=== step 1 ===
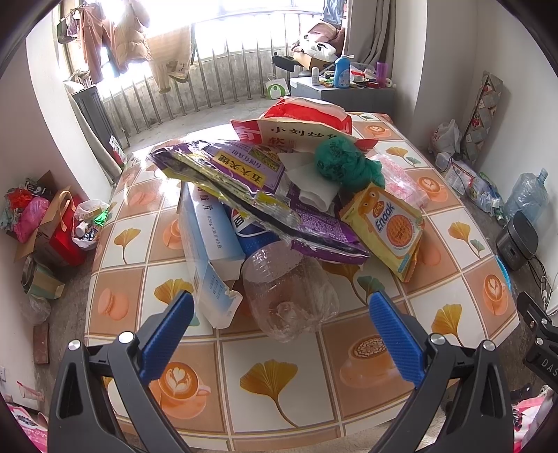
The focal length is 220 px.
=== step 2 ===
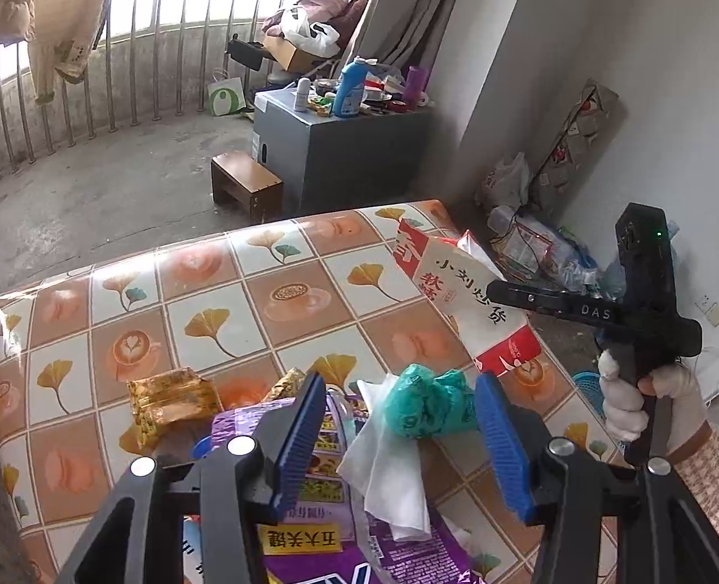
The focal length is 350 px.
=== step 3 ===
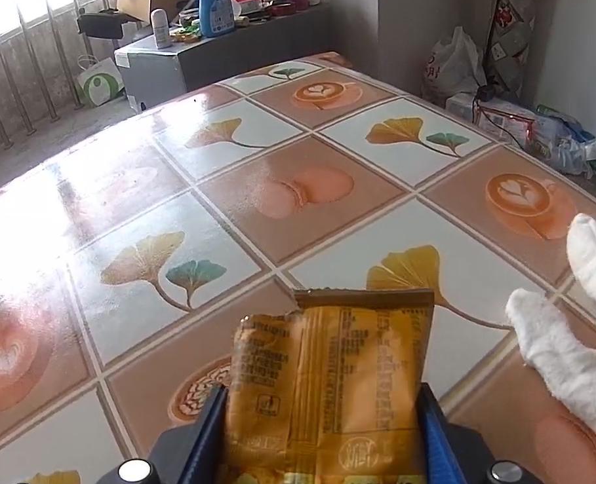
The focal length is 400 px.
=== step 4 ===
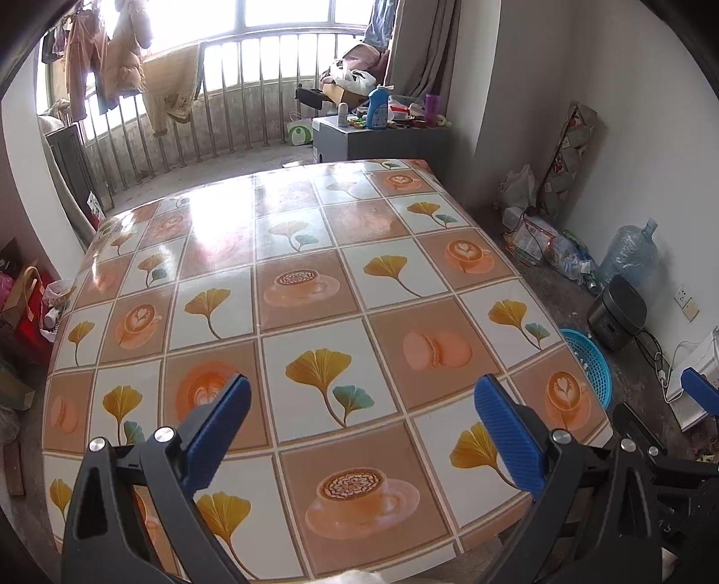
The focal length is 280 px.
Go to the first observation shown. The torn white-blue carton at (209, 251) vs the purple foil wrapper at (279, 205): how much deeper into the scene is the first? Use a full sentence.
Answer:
Taking the purple foil wrapper at (279, 205) as the reference, the torn white-blue carton at (209, 251) is farther away by 0.027 m.
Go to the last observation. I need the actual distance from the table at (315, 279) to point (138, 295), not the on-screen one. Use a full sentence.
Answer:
From the table at (315, 279) to point (138, 295) it is 0.217 m.
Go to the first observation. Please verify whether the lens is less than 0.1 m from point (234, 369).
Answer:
No.
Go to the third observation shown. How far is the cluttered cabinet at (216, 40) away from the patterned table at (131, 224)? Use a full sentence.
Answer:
The vector from the cluttered cabinet at (216, 40) to the patterned table at (131, 224) has a length of 0.787 m.
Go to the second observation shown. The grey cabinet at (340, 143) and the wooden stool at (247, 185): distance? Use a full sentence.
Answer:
distance from the grey cabinet at (340, 143) to the wooden stool at (247, 185) is roughly 0.311 m
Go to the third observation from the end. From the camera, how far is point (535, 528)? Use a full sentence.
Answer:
The range from the camera to point (535, 528) is 0.233 m.
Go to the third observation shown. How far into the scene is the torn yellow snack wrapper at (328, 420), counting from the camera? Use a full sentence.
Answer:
The distance between the camera and the torn yellow snack wrapper at (328, 420) comes out to 0.091 m.
